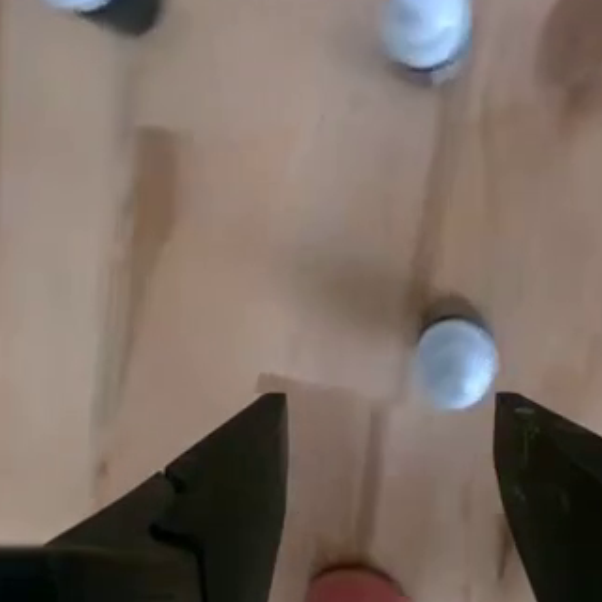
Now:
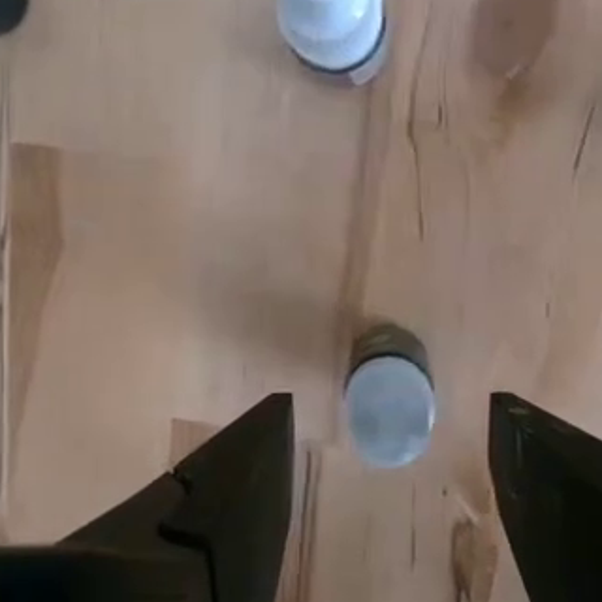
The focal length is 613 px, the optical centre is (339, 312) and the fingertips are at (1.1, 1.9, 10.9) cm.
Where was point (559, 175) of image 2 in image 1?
out of view
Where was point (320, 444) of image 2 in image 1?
[387, 403]
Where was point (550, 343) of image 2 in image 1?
out of view
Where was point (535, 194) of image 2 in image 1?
[594, 185]
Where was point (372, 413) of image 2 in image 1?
[436, 373]
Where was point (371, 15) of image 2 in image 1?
[455, 25]
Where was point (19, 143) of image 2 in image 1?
[145, 126]
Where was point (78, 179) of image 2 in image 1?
[191, 160]
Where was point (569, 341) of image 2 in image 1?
out of view
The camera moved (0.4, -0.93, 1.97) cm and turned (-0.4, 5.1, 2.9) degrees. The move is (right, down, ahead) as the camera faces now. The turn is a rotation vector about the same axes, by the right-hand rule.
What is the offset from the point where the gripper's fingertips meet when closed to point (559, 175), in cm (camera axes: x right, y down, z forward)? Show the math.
In image 1: out of view, so can't triangulate
Estimated depth ≈ 13.4 cm
Right of the camera = (x - centre x) * depth / focal length = (559 - 339) * 13.4 / 613 = 4.8 cm
Down from the camera = (y - centre y) * depth / focal length = (175 - 312) * 13.4 / 613 = -3.0 cm
From the fingertips = (right, down, depth) - fingertips = (4.8, -3.0, 13.4) - (1.1, 1.9, 10.9) = (3.7, -4.9, 2.5) cm
Between the fingers? no
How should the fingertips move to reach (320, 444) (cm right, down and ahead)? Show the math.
In image 1: (387, 403)
Lens distortion: small
With the camera's turn undone = (387, 403) rotated by (0.4, -5.1, -2.9) degrees = (337, 397)
Disparity in y = 397 - 444 = -47 px
Pixels from centre = 397 - 312 = 85 px
Depth = (focal length * move down - pixels from centre * move ahead) / disparity = (613 * (-0.93) - 85 * 1.97) / (-47) = (-570.09 - 167.45) / (-47) = -737.54 / (-47) = 15.7 cm
Right of the camera = (x - centre x) * depth / focal length = (320 - 339) * 15.7 / 613 = -0.5 cm
Down from the camera = (y - centre y) * depth / focal length = (444 - 312) * 15.7 / 613 = 3.4 cm
From the fingertips = (right, down, depth) - fingertips = (-0.5, 3.4, 15.7) - (1.1, 1.9, 10.9) = (-1.6, 1.5, 4.8) cm
Between the fingers? no
